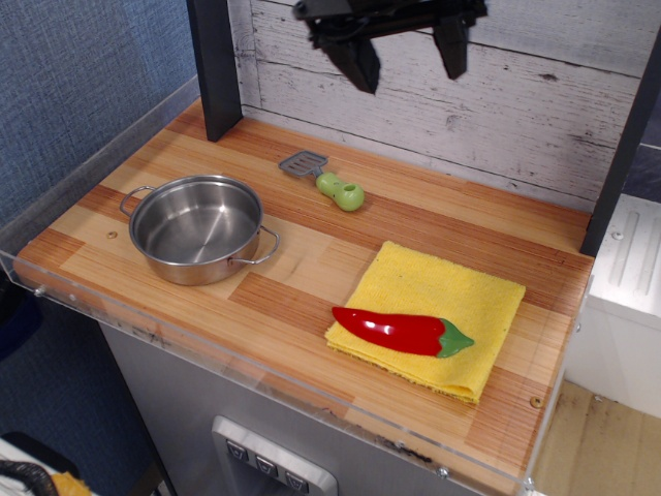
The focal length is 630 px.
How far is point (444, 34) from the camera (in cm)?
33.1
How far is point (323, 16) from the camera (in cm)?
34.0
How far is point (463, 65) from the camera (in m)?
0.35
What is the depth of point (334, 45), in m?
0.35
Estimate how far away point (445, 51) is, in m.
0.34
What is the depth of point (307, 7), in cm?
34.8
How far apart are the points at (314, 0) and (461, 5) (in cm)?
8.1
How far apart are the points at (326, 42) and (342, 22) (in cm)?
1.7
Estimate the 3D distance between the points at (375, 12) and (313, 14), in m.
0.04
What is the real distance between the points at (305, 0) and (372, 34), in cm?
4.2
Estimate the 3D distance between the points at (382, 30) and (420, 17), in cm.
2.4
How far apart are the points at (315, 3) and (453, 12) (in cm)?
7.7
